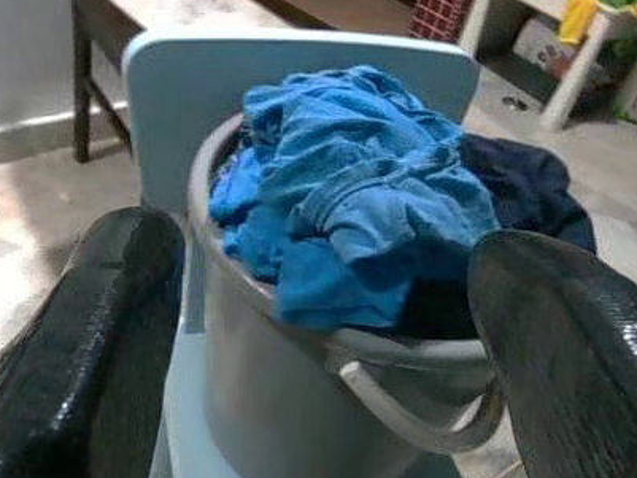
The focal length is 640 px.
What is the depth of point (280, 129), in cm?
50.2
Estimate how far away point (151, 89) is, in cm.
60.3
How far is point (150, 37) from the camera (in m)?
0.593
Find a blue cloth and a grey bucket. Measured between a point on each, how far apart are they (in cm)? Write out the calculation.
Blue cloth: pixel (348, 200), depth: about 38.3 cm
Grey bucket: pixel (358, 391), depth: about 41.4 cm
Gap in the image plane: about 12.3 cm
Depth gap = 41.4 - 38.3 = 3.1 cm
Distance = sqrt(gap in the image plane^2 + depth gap^2) = sqrt(12.3^2 + 3.1^2) = 12.7 cm
